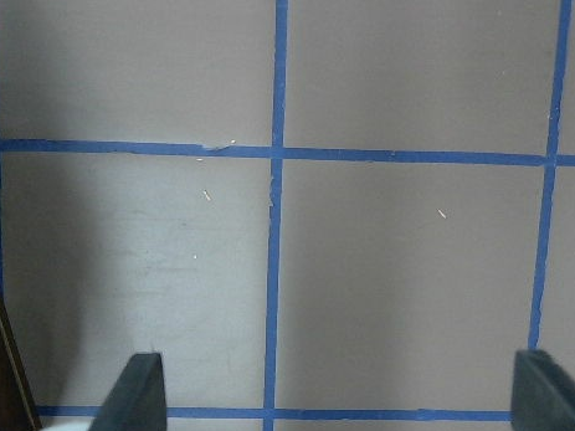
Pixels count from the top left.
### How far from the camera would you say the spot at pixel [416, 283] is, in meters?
Measured from the camera, the spot at pixel [416, 283] is 0.514 meters away.

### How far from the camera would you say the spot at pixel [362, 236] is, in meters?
Measured from the camera, the spot at pixel [362, 236] is 0.508 meters away.

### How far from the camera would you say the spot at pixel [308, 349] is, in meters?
Measured from the camera, the spot at pixel [308, 349] is 0.520 meters away.

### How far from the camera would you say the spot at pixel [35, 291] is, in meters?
Measured from the camera, the spot at pixel [35, 291] is 0.507 meters away.

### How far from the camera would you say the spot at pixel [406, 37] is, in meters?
Measured from the camera, the spot at pixel [406, 37] is 0.486 meters away.

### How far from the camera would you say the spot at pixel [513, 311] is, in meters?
Measured from the camera, the spot at pixel [513, 311] is 0.520 meters away.

